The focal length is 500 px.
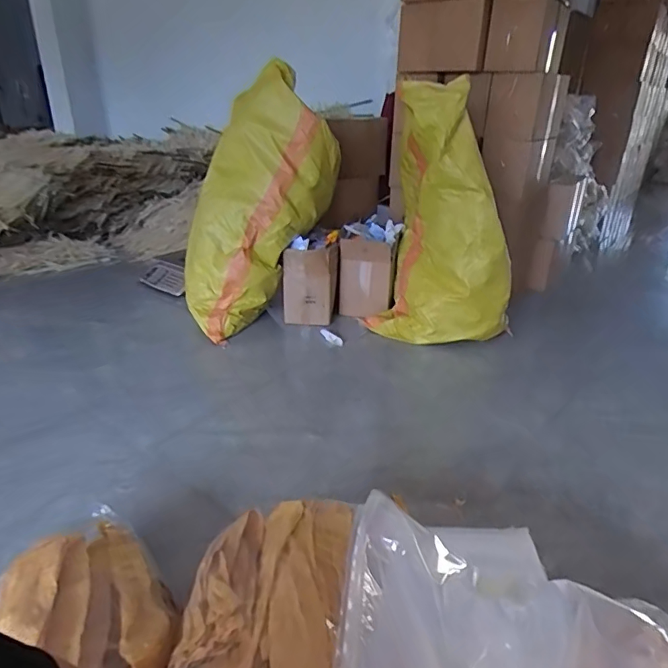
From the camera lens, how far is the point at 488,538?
1007 millimetres

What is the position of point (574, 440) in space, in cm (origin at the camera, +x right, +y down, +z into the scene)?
(61.7, 27.3, 127.4)

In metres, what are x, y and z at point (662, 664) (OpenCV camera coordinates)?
(0.416, 0.419, 0.630)

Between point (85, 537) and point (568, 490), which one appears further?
point (568, 490)

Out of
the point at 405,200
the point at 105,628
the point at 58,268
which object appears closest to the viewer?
the point at 105,628

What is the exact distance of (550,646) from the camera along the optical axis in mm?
686

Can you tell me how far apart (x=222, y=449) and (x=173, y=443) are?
5.01 inches

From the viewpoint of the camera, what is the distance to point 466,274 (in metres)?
1.614

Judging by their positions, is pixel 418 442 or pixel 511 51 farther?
pixel 511 51

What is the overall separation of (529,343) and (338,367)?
0.673m

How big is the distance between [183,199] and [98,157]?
49.3 cm

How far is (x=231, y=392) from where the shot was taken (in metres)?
1.599

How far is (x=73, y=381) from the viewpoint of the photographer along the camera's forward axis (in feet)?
5.174

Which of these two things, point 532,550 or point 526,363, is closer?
point 532,550

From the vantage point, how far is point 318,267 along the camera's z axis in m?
1.780

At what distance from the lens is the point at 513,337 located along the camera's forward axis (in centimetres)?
178.2

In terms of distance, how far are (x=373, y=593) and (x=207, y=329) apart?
1.230 m

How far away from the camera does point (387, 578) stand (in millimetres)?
784

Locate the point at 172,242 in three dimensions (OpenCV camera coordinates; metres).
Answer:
(-0.773, -0.439, 2.379)

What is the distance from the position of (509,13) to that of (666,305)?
1.639 m

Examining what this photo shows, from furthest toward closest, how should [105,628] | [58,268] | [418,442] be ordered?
[58,268] > [418,442] > [105,628]

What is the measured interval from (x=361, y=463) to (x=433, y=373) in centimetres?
44.7

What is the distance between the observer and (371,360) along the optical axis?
1.707 metres
